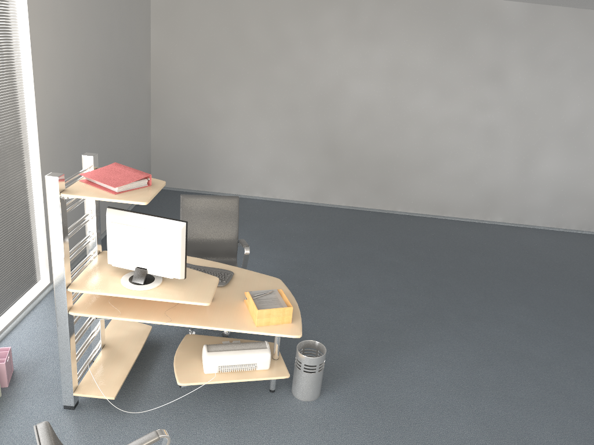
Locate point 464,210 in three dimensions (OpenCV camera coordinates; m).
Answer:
(2.47, -0.17, 7.55)

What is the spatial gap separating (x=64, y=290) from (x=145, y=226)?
59 cm

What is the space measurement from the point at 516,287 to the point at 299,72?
12.6 feet

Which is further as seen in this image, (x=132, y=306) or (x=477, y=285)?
(x=477, y=285)

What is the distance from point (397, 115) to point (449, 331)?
3454 millimetres

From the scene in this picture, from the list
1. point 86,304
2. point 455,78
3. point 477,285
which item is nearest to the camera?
point 86,304

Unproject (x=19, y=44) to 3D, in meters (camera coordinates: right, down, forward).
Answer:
(-2.10, -1.35, 3.89)

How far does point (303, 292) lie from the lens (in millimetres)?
5057

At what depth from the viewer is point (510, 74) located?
6.85 metres

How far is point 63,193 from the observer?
9.12 feet

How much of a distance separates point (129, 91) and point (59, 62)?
183 centimetres

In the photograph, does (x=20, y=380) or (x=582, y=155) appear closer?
(x=20, y=380)

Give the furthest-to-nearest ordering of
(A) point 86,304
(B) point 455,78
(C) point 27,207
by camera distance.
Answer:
1. (B) point 455,78
2. (C) point 27,207
3. (A) point 86,304

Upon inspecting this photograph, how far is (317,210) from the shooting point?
7351mm

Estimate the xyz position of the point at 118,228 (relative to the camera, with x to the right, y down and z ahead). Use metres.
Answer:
(-1.07, 0.03, 3.08)

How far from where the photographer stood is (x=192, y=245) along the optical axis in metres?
4.28

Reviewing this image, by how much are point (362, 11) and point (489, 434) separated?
17.2ft

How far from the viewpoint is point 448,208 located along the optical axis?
24.8ft

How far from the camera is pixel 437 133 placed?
7.16 m

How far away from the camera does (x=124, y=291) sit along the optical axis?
9.91 feet

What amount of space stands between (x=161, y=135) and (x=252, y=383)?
15.0ft

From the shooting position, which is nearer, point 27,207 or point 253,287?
point 253,287

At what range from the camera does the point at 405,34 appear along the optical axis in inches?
264
